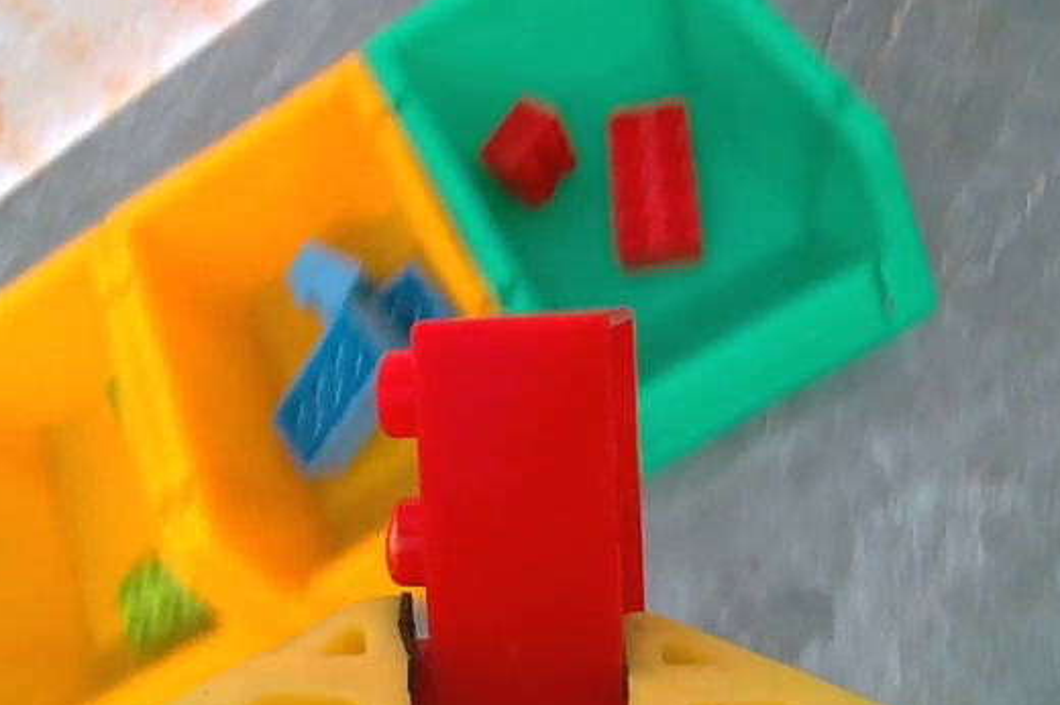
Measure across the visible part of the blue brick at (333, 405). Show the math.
Actual span ≈ 6.4 cm
Opposite edges: (299, 459), (388, 322)
Span in the image = sqrt((388 - 299)^2 + (459 - 322)^2) = 163 px
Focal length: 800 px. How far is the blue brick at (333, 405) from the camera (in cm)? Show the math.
Depth = focal length * actual span / span in the image = 800 * 6.4 / 163 = 31.4 cm
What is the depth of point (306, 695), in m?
0.070
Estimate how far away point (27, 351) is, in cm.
33.1
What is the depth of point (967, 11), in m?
0.313
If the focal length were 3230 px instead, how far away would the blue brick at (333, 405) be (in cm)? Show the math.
Depth = focal length * actual span / span in the image = 3230 * 6.4 / 163 = 126.8 cm
